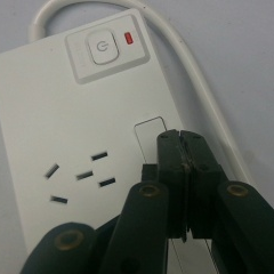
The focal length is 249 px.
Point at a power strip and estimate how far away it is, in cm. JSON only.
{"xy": [56, 137], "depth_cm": 11.7}
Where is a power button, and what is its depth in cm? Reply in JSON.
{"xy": [103, 47], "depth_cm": 12.0}
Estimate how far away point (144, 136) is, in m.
0.113
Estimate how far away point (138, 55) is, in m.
0.119
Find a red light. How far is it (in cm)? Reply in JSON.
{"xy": [129, 38], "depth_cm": 12.1}
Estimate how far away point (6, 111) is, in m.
0.122
